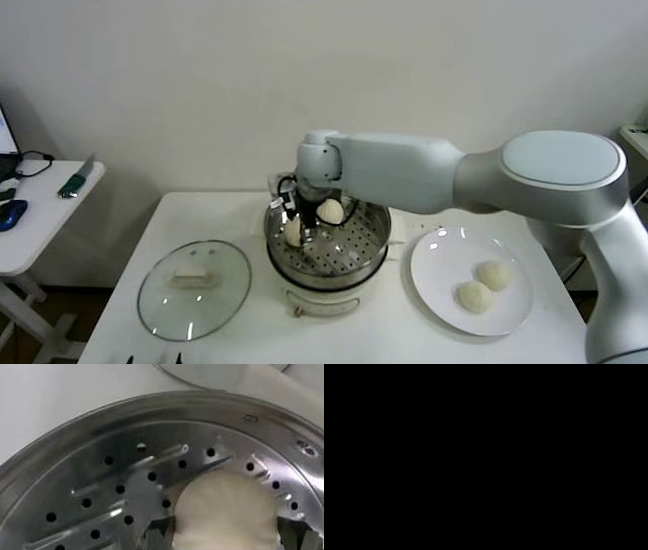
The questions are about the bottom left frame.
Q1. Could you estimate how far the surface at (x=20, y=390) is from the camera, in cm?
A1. Depth: 37.4 cm.

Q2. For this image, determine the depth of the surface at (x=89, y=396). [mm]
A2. That's 382 mm.

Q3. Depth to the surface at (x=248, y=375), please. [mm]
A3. Estimated at 404 mm.

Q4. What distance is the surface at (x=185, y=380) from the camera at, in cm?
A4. Close to 39.2 cm.

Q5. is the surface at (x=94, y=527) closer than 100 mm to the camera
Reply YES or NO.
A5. NO.

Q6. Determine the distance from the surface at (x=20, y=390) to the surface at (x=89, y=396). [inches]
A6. Straight line: 2.8 in.

